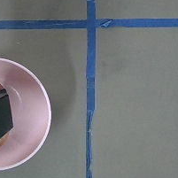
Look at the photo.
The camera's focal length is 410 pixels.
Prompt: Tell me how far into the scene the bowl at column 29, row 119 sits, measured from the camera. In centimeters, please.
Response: Maybe 47.9 centimeters.

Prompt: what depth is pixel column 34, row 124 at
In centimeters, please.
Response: Pixel column 34, row 124 sits about 47.0 centimeters away.

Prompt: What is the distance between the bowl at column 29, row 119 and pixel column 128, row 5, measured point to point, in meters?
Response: approx 0.174 meters

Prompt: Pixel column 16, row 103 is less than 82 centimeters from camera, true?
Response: Yes

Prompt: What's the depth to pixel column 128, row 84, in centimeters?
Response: Close to 48.8 centimeters.

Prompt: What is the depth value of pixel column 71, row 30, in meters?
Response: Approximately 0.473 meters.

